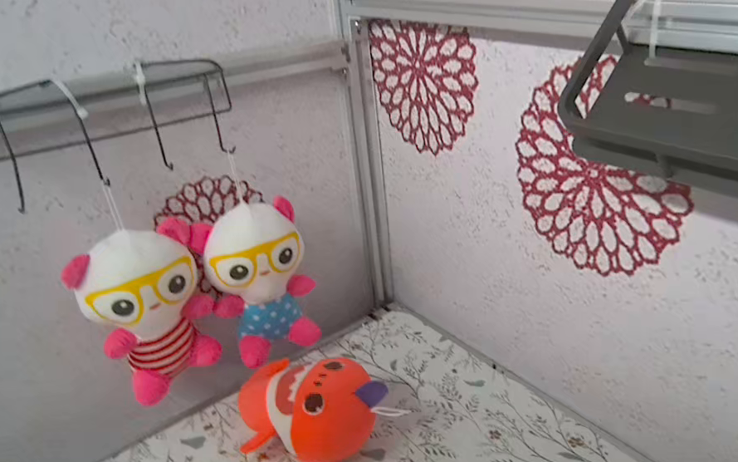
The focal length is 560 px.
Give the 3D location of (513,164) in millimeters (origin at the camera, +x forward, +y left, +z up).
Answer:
(643, -171, 69)

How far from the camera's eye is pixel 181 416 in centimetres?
75.0

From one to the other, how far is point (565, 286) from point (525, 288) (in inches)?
2.56

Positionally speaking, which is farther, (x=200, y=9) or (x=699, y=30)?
(x=200, y=9)

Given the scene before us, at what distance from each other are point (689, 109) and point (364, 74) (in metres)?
0.492

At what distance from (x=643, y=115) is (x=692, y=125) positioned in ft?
0.129

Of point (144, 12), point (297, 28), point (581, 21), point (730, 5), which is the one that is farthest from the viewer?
point (297, 28)

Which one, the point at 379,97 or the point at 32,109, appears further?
the point at 379,97

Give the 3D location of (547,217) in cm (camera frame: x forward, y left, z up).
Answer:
(62.0, -20.6, 1.3)

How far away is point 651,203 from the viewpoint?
0.509 metres

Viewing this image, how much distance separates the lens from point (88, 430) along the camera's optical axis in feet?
2.429

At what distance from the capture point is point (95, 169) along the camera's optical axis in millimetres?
678

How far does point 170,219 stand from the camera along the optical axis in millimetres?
707

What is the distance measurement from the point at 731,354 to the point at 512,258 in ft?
0.889

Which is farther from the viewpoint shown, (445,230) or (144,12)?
(445,230)

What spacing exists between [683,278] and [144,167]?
60.1cm

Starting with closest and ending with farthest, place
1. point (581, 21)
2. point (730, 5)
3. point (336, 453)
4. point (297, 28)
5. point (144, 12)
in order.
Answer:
point (730, 5) → point (581, 21) → point (336, 453) → point (144, 12) → point (297, 28)

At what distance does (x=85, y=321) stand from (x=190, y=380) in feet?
0.457

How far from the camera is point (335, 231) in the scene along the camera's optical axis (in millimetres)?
876

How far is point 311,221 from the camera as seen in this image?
0.848 metres

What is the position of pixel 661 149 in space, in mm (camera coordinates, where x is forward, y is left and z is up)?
(379, -207, 52)

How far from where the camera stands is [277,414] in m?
0.600

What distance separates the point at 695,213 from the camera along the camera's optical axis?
0.477 metres
